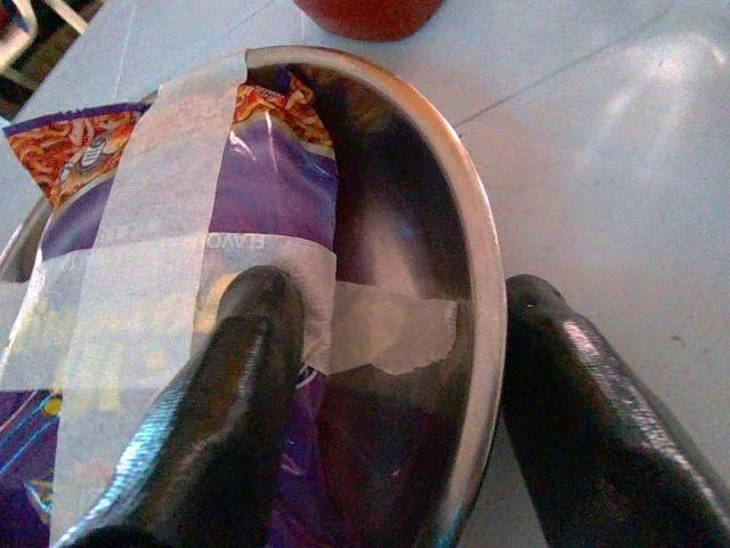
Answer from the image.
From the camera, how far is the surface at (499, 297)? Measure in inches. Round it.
About 3 inches
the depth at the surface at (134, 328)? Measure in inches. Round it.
About 4 inches
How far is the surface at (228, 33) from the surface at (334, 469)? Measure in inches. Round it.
About 8 inches
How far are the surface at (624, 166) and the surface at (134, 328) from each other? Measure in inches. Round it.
About 5 inches
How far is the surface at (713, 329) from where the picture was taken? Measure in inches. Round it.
About 3 inches
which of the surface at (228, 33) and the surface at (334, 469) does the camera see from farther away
The surface at (228, 33)
